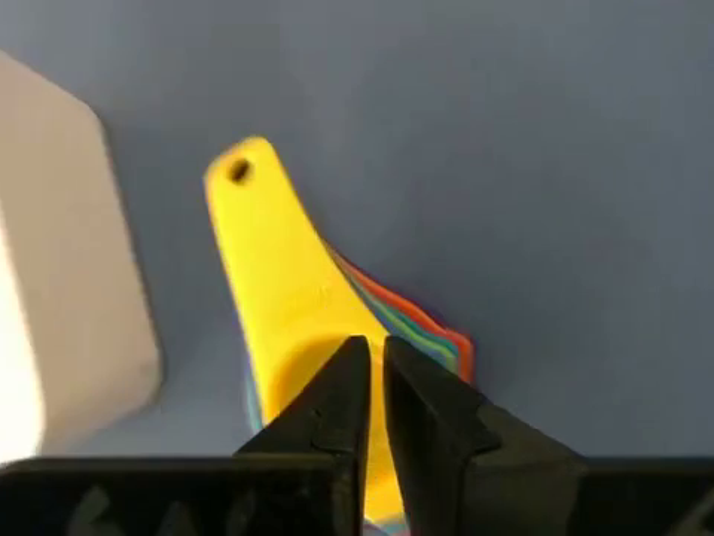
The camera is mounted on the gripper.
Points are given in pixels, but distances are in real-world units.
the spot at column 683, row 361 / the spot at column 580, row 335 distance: 1.5 inches
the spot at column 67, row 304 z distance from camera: 7.7 inches
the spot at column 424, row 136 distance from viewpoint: 8.6 inches
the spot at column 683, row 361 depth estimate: 7.5 inches
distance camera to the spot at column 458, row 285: 8.4 inches
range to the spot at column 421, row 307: 8.5 inches
